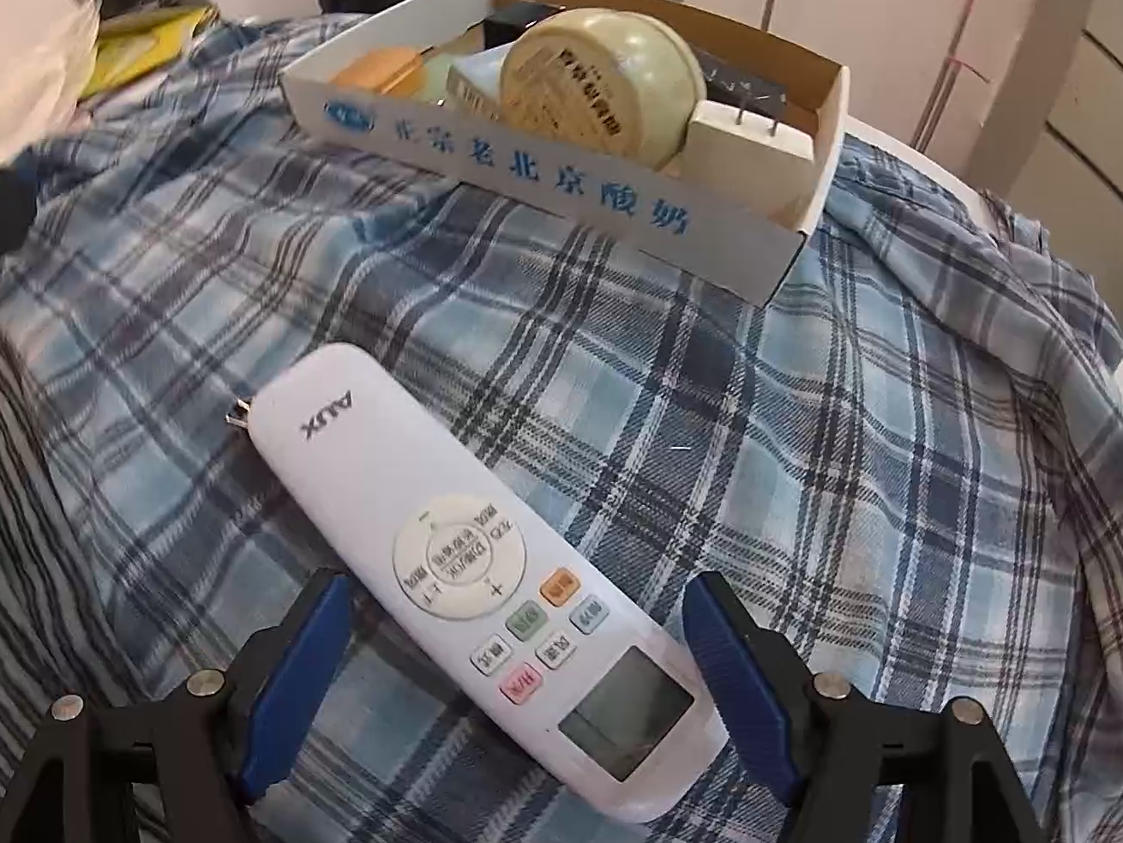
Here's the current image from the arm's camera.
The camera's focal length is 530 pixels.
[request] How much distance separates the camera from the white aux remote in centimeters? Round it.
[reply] 10 centimetres
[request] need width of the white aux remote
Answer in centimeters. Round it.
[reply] 4 centimetres
